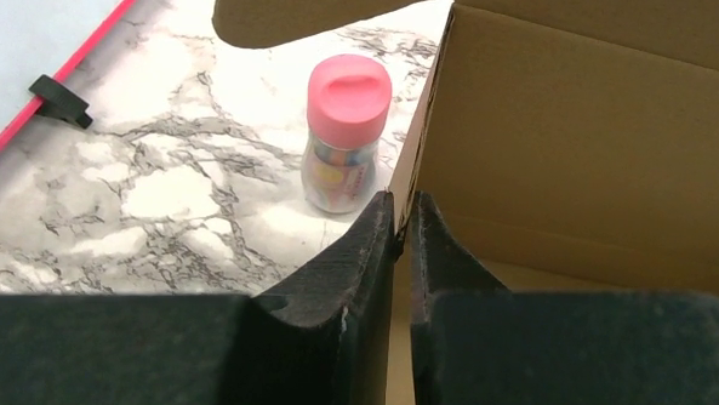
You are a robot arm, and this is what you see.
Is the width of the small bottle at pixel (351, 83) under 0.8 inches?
No

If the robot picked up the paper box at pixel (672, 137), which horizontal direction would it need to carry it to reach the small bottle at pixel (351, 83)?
left

